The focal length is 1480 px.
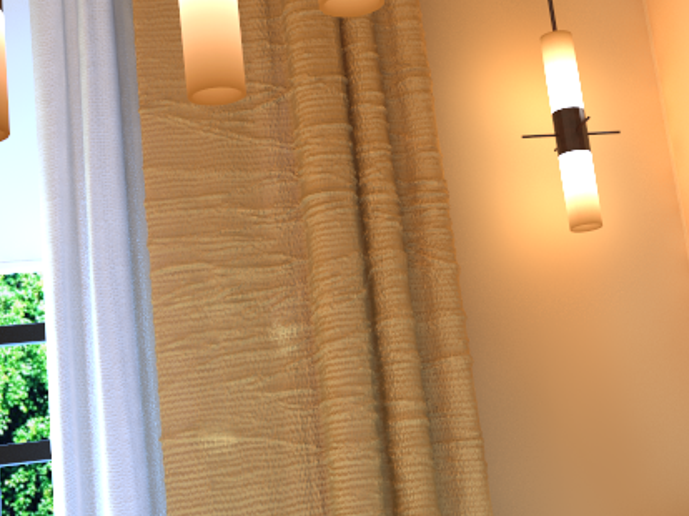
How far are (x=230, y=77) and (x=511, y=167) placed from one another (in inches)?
74.3

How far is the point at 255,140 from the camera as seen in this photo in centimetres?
371

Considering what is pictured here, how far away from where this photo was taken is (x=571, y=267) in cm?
394

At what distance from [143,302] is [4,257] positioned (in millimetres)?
468

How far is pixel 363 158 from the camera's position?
12.2 ft

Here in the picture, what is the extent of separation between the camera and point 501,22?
13.4ft

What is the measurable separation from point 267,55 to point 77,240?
2.14 feet

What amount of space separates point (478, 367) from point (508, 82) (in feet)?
2.63

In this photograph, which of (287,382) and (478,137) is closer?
(287,382)

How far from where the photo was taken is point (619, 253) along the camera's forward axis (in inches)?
157

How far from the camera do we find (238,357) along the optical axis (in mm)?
3574

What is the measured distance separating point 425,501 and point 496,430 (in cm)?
38

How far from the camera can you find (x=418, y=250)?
3.71m

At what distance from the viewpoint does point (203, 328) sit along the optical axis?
11.7ft

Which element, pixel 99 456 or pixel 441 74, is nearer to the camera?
pixel 99 456

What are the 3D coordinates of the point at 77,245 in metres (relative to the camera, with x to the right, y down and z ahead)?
(-0.63, -0.03, 3.63)

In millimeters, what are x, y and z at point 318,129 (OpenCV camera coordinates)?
(-62, -319, 3668)

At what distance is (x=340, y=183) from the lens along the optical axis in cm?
365

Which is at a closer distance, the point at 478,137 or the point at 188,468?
the point at 188,468

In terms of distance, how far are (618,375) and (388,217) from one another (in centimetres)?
78

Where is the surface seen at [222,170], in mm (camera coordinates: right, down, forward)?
(-296, -215, 3668)
